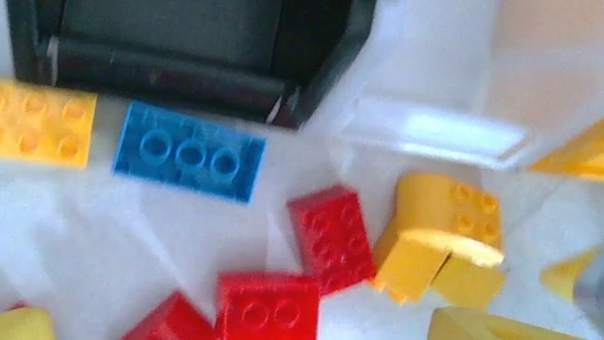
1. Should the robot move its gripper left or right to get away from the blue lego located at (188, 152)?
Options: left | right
right
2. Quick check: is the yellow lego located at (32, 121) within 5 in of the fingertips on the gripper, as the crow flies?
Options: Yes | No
No
